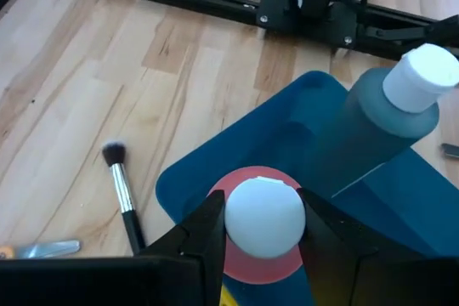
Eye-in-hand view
farther from camera (the thin brush vs the white cap seen at 426,73) - the thin brush
the grey white-capped bottle aperture needed - 4.7 centimeters
measured depth of the grey white-capped bottle - 14.6 centimeters
the grey white-capped bottle longest dimension - 12.0 centimeters
